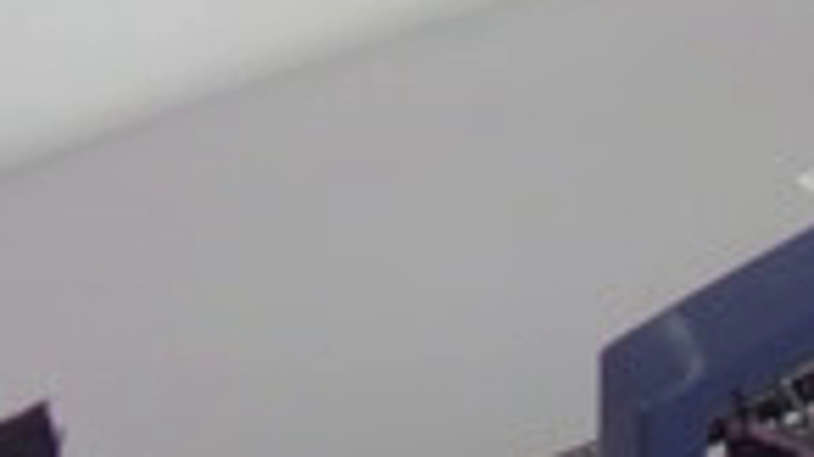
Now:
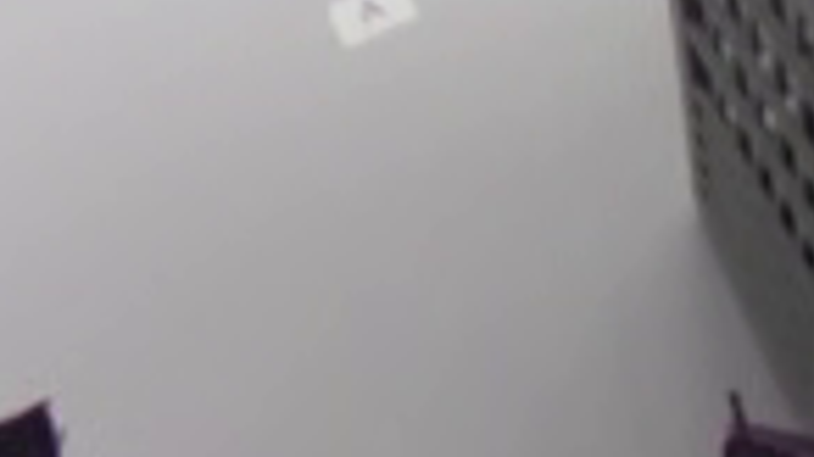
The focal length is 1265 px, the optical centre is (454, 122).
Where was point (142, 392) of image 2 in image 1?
out of view
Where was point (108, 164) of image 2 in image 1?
out of view
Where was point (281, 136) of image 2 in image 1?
out of view
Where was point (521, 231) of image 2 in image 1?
out of view
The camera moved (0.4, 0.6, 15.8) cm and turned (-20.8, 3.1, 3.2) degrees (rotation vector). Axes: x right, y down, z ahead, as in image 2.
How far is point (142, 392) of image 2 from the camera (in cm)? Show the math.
Match in image 1: out of view, so can't triangulate
Estimated depth: about 23.8 cm
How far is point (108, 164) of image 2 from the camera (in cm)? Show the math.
Match in image 1: out of view, so can't triangulate
Estimated depth: about 27.7 cm
